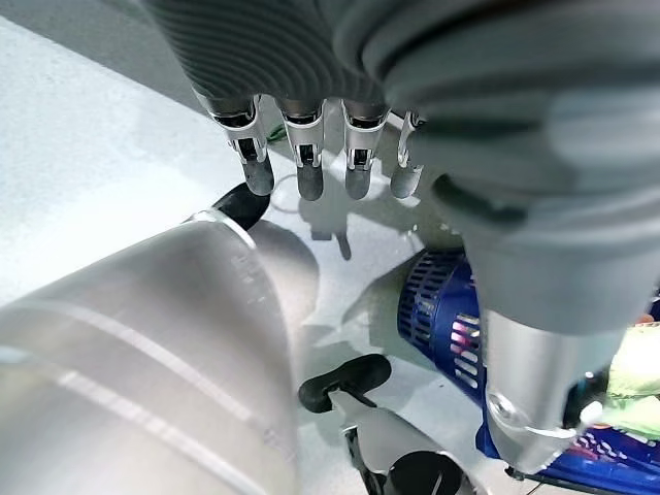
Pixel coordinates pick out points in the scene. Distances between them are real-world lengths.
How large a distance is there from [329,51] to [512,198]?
0.146ft

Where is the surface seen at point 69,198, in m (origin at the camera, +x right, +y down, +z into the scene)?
(-0.440, -0.111, 0.535)

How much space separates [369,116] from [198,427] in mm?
121

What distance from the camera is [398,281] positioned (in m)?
0.687

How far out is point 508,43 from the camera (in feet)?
0.141

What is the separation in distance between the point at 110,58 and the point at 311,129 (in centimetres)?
58.4

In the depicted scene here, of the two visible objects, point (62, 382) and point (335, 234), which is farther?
point (335, 234)

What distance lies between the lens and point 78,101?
520mm

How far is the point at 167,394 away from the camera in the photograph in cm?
8.0

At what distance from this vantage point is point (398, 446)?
1.167 feet

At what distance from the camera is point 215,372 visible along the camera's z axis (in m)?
0.096

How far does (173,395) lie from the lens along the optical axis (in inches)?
3.17

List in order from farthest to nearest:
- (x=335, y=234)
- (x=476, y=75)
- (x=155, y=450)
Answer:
(x=335, y=234) → (x=155, y=450) → (x=476, y=75)

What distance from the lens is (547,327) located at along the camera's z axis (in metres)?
0.077

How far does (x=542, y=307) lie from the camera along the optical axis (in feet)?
0.242

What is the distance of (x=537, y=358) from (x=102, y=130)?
0.671 m

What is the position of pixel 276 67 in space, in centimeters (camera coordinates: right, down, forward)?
(-1.3, -4.2, 6.9)

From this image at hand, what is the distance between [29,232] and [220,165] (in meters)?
0.323

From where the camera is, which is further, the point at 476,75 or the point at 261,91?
the point at 261,91

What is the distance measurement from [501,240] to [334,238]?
0.577 metres

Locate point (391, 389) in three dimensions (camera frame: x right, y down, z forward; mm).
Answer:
(119, 271, 712)

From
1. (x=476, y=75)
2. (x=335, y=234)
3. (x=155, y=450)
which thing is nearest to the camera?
(x=476, y=75)

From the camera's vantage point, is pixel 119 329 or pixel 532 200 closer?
pixel 532 200
